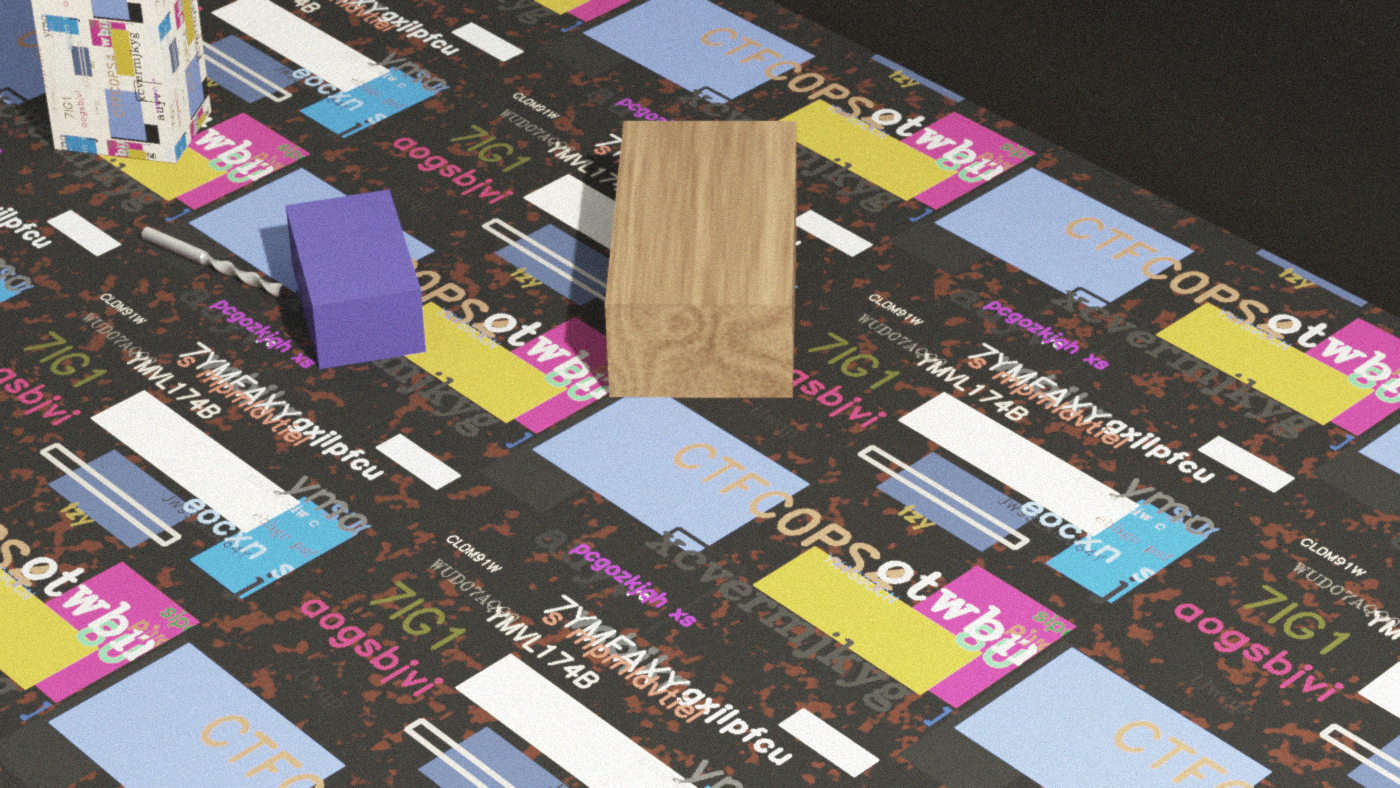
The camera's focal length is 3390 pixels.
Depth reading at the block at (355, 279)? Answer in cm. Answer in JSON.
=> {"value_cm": 112}
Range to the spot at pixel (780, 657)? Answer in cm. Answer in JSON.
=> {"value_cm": 100}
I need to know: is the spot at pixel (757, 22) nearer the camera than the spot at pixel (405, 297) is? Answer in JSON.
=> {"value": false}
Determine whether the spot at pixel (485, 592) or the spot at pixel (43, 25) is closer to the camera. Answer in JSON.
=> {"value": "spot at pixel (485, 592)"}
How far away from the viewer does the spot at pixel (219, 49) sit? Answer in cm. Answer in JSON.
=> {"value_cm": 130}
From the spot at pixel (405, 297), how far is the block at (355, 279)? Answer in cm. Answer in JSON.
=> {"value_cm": 2}
